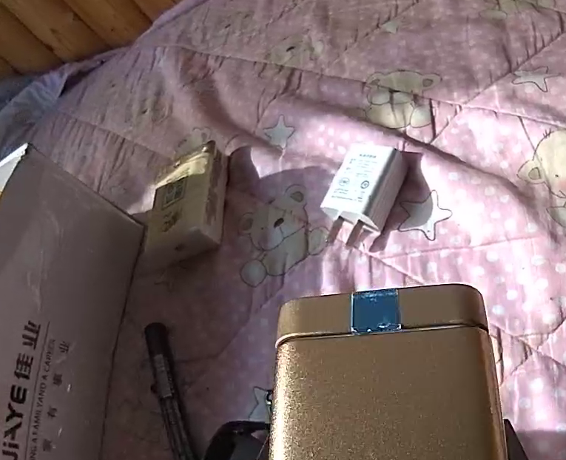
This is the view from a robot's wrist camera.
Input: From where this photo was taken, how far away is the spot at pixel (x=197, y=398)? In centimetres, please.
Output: roughly 24.8 cm
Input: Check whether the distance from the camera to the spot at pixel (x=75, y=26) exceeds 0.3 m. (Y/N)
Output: Y
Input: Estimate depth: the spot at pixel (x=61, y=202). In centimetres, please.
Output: roughly 28.1 cm
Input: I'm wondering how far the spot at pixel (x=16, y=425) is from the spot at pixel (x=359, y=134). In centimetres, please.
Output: roughly 26.9 cm
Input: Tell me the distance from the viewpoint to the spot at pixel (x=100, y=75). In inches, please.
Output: roughly 24.1 in
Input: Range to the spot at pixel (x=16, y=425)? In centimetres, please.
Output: roughly 22.3 cm
